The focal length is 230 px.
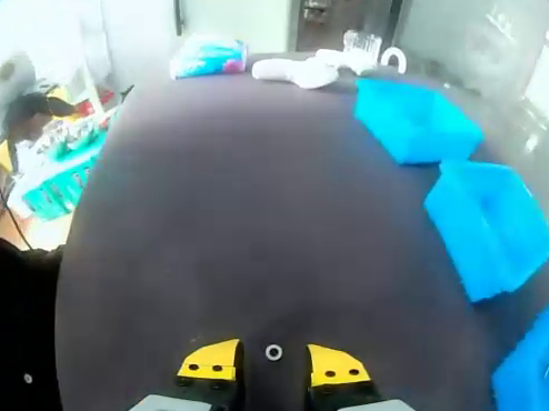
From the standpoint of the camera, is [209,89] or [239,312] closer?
[239,312]

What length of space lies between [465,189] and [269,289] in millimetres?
169

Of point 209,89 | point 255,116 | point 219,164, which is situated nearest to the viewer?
point 219,164

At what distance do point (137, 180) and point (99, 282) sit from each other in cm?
10.7

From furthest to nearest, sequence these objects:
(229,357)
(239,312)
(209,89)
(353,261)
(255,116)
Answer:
1. (209,89)
2. (255,116)
3. (353,261)
4. (239,312)
5. (229,357)

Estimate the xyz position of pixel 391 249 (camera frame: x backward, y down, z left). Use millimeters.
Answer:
(-165, 32, -91)

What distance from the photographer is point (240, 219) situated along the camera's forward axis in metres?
0.179

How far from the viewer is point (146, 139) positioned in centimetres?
25.1

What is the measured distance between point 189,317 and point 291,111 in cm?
25.7

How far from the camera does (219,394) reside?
0.055 meters

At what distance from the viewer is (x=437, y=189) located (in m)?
0.174

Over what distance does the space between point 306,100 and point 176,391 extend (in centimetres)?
33.9

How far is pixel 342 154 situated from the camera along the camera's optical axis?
23.3 cm

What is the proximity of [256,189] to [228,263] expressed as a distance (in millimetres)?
70

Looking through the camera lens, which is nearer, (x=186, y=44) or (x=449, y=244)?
(x=449, y=244)

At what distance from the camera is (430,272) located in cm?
15.2

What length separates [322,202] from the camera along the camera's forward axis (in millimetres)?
191

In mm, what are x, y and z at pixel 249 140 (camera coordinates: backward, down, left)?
(-243, -69, 26)

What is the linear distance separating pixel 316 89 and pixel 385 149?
16.2cm

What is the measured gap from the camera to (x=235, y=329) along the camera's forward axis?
12.8 cm

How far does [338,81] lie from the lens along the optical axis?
1.222ft

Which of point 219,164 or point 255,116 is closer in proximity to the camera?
point 219,164

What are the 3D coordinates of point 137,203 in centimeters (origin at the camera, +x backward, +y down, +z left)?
(-18.8, -0.5, 12.4)
